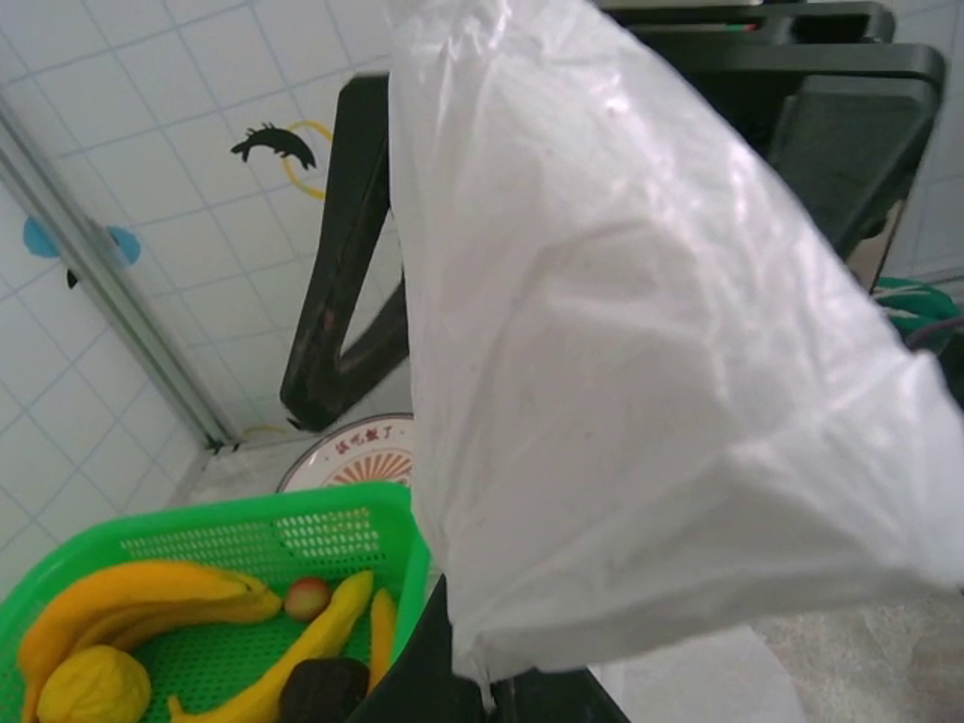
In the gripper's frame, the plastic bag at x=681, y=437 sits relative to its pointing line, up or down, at 1.5 in up.
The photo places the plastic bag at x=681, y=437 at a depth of 2.4 in.
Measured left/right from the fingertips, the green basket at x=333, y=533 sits 5.0 in to the left.
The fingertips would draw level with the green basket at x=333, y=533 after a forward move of 12.1 in.
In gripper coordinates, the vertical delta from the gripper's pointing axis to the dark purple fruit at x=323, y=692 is 11.8 in down.
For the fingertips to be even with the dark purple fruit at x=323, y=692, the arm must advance 6.9 in.
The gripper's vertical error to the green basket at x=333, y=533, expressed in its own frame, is 11.2 in down.
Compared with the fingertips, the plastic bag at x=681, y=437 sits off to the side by 0.8 in to the right.
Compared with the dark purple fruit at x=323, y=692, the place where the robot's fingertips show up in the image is higher.
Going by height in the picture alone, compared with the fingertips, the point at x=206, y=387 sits higher.
